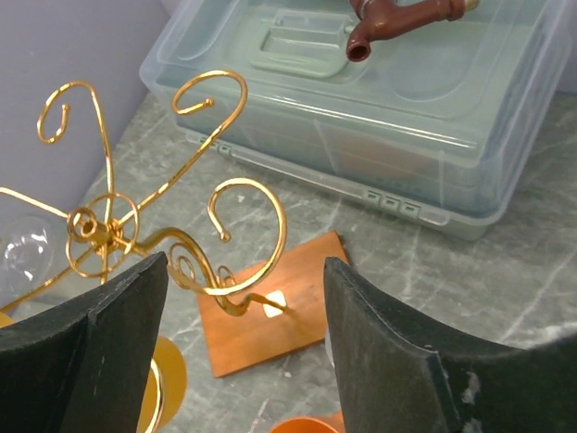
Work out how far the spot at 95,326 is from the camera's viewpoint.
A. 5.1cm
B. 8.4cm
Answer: B. 8.4cm
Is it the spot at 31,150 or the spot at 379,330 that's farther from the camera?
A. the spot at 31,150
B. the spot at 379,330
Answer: A. the spot at 31,150
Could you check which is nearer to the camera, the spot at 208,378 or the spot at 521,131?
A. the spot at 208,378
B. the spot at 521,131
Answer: B. the spot at 521,131
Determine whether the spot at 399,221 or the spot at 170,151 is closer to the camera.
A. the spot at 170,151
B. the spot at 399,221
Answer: B. the spot at 399,221
